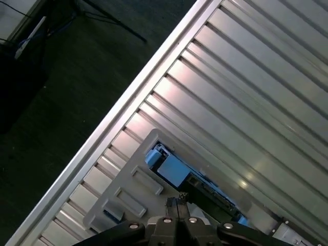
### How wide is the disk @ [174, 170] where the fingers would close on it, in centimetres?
2.6 cm

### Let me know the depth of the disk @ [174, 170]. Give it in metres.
0.198 m

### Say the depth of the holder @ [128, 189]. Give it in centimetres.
34.4 cm

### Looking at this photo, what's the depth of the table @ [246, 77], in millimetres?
359 mm

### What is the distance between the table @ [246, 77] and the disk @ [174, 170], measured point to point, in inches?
9.8 in

